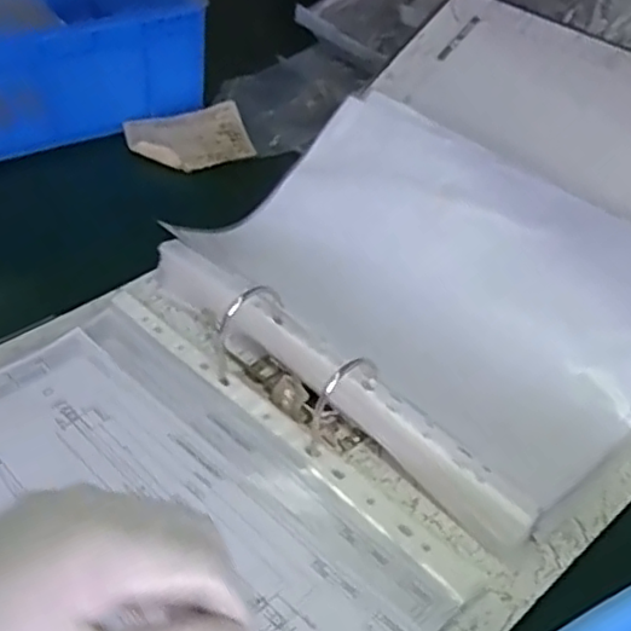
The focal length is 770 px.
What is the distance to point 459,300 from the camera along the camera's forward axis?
0.515 metres

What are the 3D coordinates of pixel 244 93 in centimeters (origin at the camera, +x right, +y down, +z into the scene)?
(-7.2, -22.0, 77.5)

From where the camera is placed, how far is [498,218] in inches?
21.22

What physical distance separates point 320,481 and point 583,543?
0.145 metres

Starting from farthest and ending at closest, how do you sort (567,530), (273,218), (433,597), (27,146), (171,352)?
(27,146), (273,218), (171,352), (567,530), (433,597)

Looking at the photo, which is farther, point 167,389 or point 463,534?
point 167,389

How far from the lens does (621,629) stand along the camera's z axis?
0.322 m

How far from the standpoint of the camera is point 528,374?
489mm

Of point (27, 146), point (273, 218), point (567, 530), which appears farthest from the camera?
point (27, 146)

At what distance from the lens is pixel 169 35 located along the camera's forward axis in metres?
0.678

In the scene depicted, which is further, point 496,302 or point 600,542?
point 496,302

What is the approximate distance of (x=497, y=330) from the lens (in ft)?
1.650

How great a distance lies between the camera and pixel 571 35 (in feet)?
2.000

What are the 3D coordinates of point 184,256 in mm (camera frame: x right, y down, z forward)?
(-92, -41, 535)

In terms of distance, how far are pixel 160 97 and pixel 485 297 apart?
1.262ft

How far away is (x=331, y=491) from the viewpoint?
0.427 meters

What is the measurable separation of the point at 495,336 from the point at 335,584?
0.646 ft

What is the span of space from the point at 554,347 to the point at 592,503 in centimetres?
9.8

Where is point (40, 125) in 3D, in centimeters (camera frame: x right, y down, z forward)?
(-23.9, -16.5, 65.8)

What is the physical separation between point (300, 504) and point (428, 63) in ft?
1.292

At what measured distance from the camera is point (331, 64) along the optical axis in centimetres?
76.8

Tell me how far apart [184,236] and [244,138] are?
20.5cm
